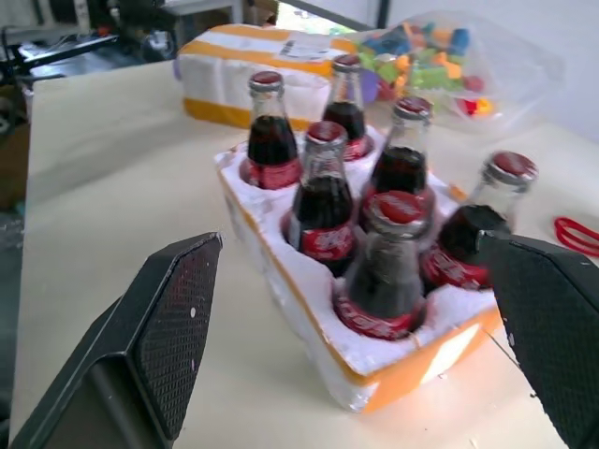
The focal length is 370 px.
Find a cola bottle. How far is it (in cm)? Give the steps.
Position in the image: (321, 226)
Opposite edges: (318, 260), (338, 124)
Span in pixels = √((338 − 318)² + (260 − 124)²) = 137 px
True span ≈ 10.2 cm
Depth = focal length × true span / span in pixels = 370 × 10.2 / 137 = 27.5 cm
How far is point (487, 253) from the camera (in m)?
0.097
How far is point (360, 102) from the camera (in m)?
0.353
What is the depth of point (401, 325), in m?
0.224
